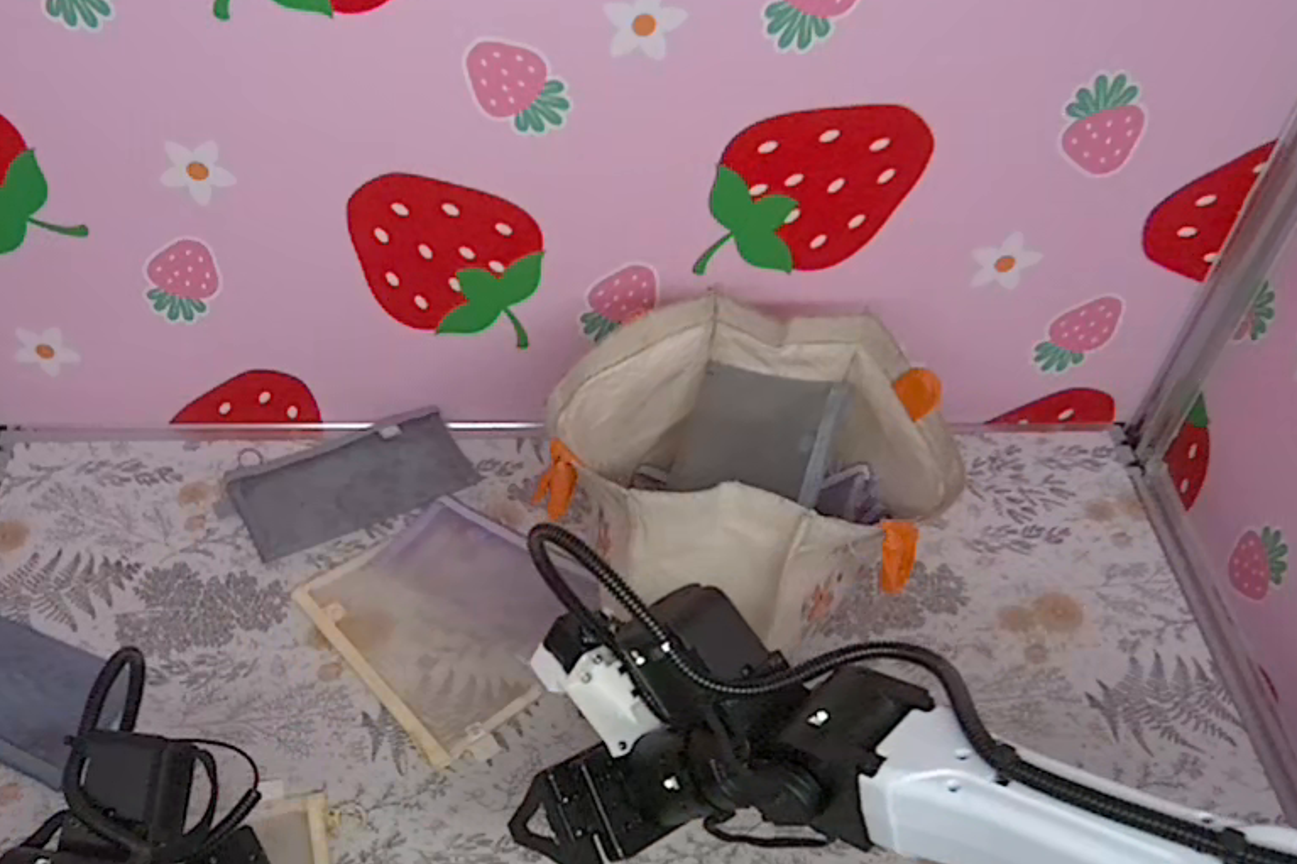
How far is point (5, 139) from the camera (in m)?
1.023
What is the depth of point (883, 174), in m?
1.062
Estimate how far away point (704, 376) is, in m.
1.060
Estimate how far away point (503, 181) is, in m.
1.060
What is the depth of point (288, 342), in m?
1.197
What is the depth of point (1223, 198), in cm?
107.7
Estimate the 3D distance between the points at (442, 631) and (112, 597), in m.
0.302
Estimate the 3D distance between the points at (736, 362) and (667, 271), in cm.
14.5
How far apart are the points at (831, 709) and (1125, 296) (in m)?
0.756
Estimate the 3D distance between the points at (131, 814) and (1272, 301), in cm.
105.2
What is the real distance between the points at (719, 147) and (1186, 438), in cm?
58.6
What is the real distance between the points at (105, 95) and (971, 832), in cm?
85.0
